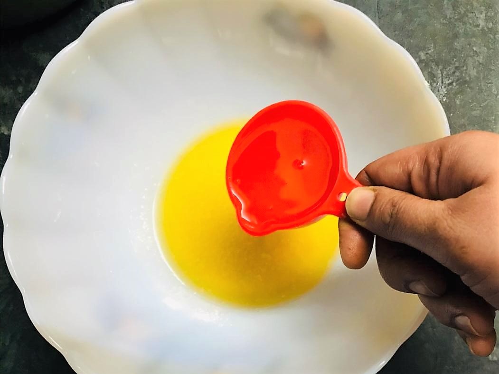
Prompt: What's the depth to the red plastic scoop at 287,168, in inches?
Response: 13.6 in

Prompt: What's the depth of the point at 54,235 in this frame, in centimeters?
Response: 35.7 cm

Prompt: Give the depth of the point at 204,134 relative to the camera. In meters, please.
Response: 0.408 m

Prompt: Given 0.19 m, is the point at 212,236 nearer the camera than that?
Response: No

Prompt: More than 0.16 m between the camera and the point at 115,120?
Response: Yes

